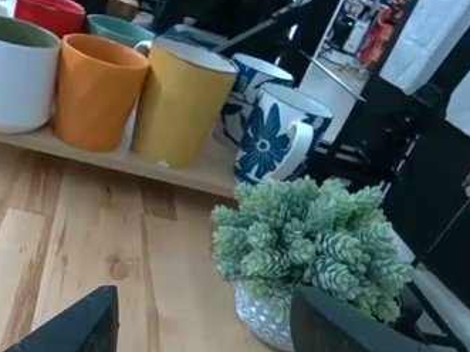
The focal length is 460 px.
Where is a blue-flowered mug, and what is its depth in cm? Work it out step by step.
Location: (290, 118)
Edges: (246, 126), (313, 154)
Size in the image = √((313 − 246)² + (154 − 126)²) = 73 px
Actual size ≈ 7.9 cm
Distance = focal length × actual size ÷ size in the image = 460 × 7.9 ÷ 73 = 49.8 cm
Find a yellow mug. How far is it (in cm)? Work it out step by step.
Location: (189, 81)
Edges: (141, 94), (218, 116)
Size in the image = √((218 − 141)² + (116 − 94)²) = 80 px
Actual size ≈ 8.5 cm
Distance = focal length × actual size ÷ size in the image = 460 × 8.5 ÷ 80 = 48.9 cm
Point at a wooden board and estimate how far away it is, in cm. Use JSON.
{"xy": [209, 176], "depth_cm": 52.8}
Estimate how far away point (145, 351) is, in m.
0.351
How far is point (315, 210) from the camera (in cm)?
33.7
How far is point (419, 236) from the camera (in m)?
2.629
